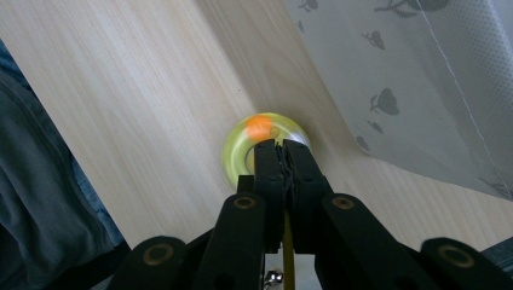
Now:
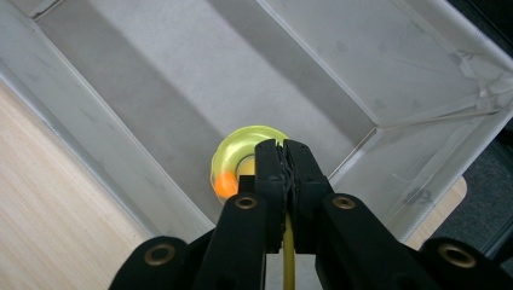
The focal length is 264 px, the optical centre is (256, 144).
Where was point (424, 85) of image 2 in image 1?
out of view
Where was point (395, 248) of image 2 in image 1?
on the gripper
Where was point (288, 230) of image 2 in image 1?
on the gripper
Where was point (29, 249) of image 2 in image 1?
[119, 73]
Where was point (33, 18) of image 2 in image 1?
out of view
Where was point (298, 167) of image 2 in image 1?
on the gripper
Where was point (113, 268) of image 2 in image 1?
[206, 120]
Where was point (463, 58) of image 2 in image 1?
out of view
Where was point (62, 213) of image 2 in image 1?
[160, 40]
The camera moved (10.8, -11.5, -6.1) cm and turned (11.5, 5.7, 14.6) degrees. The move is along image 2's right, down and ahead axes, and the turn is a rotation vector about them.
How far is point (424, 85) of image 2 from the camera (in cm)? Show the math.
Same point in image 1: out of view, so can't triangulate
Depth by eye ≈ 27.0 cm
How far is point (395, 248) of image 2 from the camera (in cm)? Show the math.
Same point in image 1: it moves with the camera, so can't triangulate
Depth by eye ≈ 5.5 cm
